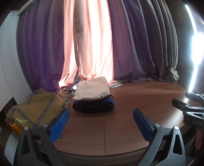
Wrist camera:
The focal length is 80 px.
Q1. Is it the point at 81,76 or the wooden table at pixel 140,102 that's farther from the camera?
A1. the point at 81,76

Q2. does the camera sit more than 23 centimetres from the point at 65,131
Answer yes or no.
A2. yes

Q3. Is the point at 107,139 or is the point at 163,103 the farther one from the camera?
A3. the point at 163,103

Q4. What depth does the camera see the point at 67,141 at? Roughly is fine.
A4. ~31 centimetres

Q5. In this photo, does the point at 79,66 lie less than 28 centimetres from the point the shot was taken from? Answer yes or no.
A5. no

Q6. I need to know if the point at 80,83 is closer than 100 centimetres to the camera. Answer yes or no.
A6. yes

Q7. If you measured straight from the wooden table at pixel 140,102 to the point at 107,139 with a ruler, what would you get? Roughly is fine.
A7. ~35 centimetres

